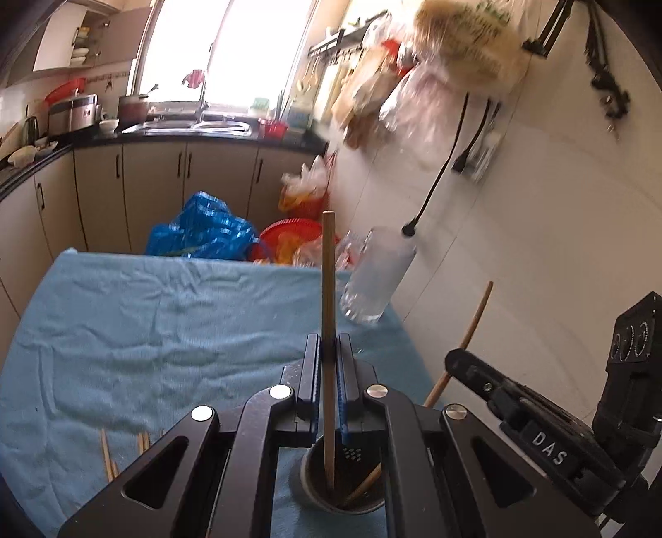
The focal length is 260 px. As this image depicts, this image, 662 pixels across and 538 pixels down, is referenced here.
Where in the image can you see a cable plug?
(410, 230)

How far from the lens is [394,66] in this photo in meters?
0.508

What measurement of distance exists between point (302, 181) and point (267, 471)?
1095 mm

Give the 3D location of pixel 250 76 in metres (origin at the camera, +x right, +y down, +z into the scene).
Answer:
(-0.521, -1.324, 1.243)

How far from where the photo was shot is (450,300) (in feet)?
1.645

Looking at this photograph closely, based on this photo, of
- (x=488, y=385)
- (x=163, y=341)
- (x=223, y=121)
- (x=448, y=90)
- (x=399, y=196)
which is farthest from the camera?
(x=223, y=121)

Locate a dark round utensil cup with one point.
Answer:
(314, 497)

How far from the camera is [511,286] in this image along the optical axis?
36.5cm

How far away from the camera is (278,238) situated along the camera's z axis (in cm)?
83.7

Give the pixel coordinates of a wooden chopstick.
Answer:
(328, 290)

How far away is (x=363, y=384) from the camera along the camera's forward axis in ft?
0.266

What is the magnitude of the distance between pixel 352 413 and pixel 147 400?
282 mm

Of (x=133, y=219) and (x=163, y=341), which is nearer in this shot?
(x=163, y=341)

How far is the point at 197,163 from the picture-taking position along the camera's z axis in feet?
3.408

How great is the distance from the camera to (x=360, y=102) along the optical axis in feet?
2.165

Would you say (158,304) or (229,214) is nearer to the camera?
(158,304)

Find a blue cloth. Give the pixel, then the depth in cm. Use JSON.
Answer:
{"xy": [144, 323], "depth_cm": 29.0}

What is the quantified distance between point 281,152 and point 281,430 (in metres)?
1.287

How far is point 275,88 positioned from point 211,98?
0.443m

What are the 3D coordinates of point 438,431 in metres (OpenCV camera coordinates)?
(0.032, 0.045, 0.059)

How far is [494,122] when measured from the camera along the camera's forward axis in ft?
1.190

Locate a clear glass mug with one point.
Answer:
(377, 277)
